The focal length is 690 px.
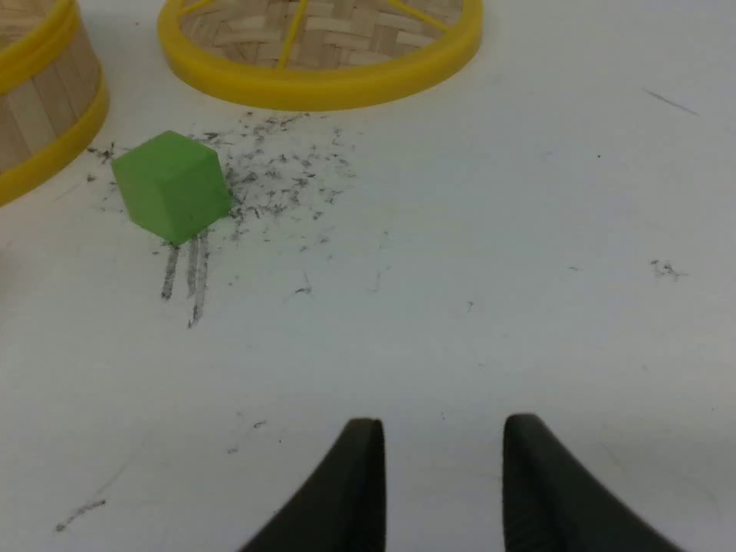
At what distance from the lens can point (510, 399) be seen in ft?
0.76

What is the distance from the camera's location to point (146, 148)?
293 millimetres

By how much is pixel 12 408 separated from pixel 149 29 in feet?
0.95

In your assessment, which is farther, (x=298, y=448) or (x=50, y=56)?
(x=50, y=56)

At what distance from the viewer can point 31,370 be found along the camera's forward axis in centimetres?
25.4

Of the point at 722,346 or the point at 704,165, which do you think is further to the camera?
the point at 704,165

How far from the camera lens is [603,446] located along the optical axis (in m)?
0.22

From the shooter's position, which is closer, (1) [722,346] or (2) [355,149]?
(1) [722,346]

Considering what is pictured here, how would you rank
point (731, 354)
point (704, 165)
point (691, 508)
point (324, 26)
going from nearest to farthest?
1. point (691, 508)
2. point (731, 354)
3. point (704, 165)
4. point (324, 26)

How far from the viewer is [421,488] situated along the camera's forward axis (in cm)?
21.0

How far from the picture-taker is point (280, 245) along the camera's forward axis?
29.6 centimetres

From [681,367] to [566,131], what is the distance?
0.15 metres

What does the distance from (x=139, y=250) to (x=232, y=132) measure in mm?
93

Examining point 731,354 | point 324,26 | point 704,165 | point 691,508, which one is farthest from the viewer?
point 324,26

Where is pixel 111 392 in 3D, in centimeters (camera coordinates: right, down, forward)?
(-8.8, 4.0, 24.4)

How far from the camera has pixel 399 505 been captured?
0.21 m

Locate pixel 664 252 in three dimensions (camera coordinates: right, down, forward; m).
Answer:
(0.121, -0.010, 0.280)

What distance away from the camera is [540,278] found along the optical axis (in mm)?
273

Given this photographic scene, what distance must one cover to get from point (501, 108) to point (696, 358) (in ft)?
0.58

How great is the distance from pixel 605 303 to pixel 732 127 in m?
0.15

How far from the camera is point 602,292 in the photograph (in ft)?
0.87

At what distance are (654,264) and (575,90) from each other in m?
0.14

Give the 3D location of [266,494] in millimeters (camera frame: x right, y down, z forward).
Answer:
(-31, 67, 213)
